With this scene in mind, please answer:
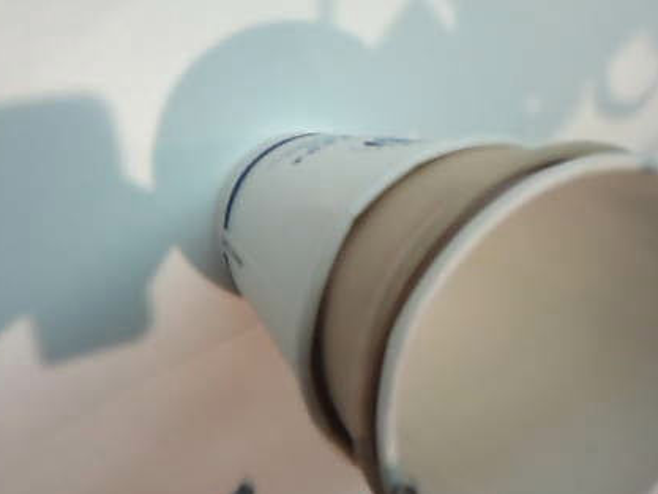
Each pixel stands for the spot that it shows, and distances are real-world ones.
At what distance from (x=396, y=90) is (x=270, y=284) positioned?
0.322 feet

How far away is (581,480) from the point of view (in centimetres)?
13.7

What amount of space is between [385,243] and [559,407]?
0.207ft

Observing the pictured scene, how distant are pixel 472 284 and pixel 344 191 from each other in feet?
0.170

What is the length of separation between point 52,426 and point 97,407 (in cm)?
1.1

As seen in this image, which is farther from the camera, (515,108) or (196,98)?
(515,108)

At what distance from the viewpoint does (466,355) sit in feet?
0.537

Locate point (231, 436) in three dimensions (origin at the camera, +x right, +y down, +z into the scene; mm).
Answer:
(-29, 57, 221)

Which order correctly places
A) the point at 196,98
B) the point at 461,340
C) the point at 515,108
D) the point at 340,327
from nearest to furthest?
the point at 340,327 → the point at 461,340 → the point at 196,98 → the point at 515,108

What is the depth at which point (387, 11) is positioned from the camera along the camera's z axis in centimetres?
20.6

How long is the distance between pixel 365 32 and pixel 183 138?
0.060 m

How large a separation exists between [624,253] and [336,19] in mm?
108

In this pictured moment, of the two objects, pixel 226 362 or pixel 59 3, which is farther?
pixel 226 362

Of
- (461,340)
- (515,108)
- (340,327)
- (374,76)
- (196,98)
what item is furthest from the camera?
(515,108)

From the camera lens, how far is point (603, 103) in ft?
0.834

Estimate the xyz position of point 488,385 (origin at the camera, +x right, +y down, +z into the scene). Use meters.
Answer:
(0.036, 0.031, 0.158)

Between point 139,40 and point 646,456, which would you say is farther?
point 139,40

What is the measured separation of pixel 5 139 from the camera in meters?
0.173

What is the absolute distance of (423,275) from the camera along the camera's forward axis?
0.331ft

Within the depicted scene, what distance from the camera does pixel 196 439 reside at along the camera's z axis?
0.216 metres

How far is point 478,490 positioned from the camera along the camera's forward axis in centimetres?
14.0

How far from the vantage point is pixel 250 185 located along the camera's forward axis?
6.68 inches

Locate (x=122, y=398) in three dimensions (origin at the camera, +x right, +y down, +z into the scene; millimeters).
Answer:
(-56, 41, 203)
